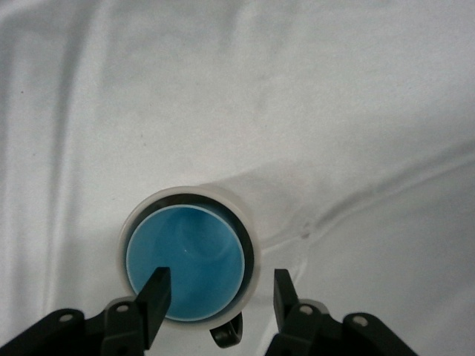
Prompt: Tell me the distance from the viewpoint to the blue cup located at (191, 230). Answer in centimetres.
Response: That's 26.3cm.

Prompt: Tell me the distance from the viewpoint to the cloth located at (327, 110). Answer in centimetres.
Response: That's 25.8cm.

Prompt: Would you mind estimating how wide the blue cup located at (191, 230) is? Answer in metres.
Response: About 0.089m.

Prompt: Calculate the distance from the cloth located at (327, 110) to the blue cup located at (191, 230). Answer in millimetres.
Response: Around 164mm, point to point.

